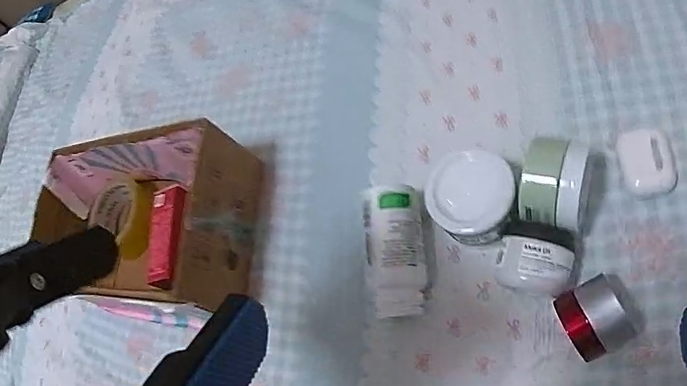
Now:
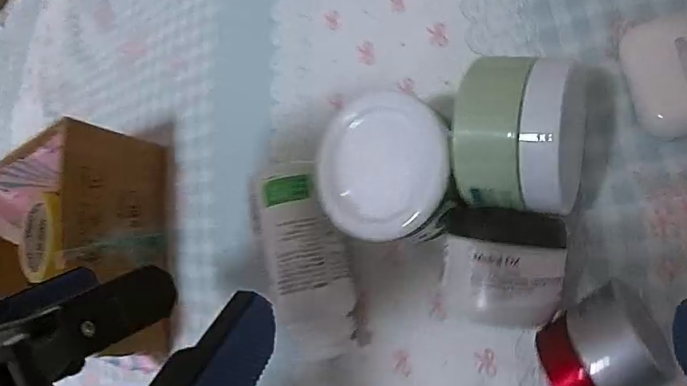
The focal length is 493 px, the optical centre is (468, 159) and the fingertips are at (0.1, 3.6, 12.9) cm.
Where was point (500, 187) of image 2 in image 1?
[544, 210]
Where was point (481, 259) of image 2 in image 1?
[529, 248]
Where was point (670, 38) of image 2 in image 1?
[647, 138]
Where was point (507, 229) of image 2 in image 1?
[544, 235]
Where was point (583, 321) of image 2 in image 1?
[586, 291]
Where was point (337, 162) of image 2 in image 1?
[441, 185]
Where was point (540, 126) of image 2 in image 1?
[572, 178]
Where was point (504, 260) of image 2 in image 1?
[542, 250]
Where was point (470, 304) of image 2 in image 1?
[516, 278]
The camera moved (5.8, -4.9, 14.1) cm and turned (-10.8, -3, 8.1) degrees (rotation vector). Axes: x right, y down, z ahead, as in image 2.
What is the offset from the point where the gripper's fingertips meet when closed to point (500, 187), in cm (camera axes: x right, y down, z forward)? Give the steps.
In image 1: (544, 210)
Lens distortion: small
Without the rotation = (544, 210) rotated by (10.8, 3, -8.1) degrees = (571, 104)
Parallax in y = 104 - 187 = -83 px
Pixels from centre = 104 - 159 = -55 px
Depth = (focal length × move down - pixels from centre × move ahead) / parallax = (493 × (-4.9) - (-55) × 14.1) / (-83) = (-2415.7 - (-775.5)) / (-83) = -1640.2 / (-83) = 19.8 cm
Right of the camera = (x - centre x) × depth / focal length = (500 - 468) × 19.8 / 493 = 1.3 cm
Down from the camera = (y - centre y) × depth / focal length = (187 - 159) × 19.8 / 493 = 1.1 cm
Offset = (right, down, depth) - fingertips = (1.3, 1.1, 19.8) - (0.1, 3.6, 12.9) = (1.2, -2.5, 6.9) cm
Between the fingers? no
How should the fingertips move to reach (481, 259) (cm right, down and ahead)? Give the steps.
In image 1: (529, 248)
Lens distortion: small
Without the rotation = (529, 248) rotated by (10.8, 3, -8.1) degrees = (560, 144)
Parallax in y = 144 - 259 = -115 px
Pixels from centre = 144 - 159 = -15 px
Depth = (focal length × move down - pixels from centre × move ahead) / parallax = (493 × (-4.9) - (-15) × 14.1) / (-115) = (-2415.7 - (-211.5)) / (-115) = -2204.2 / (-115) = 19.2 cm
Right of the camera = (x - centre x) × depth / focal length = (481 - 468) × 19.2 / 493 = 0.5 cm
Down from the camera = (y - centre y) × depth / focal length = (259 - 159) × 19.2 / 493 = 3.9 cm
Offset = (right, down, depth) - fingertips = (0.5, 3.9, 19.2) - (0.1, 3.6, 12.9) = (0.4, 0.3, 6.3) cm
Between the fingers? no
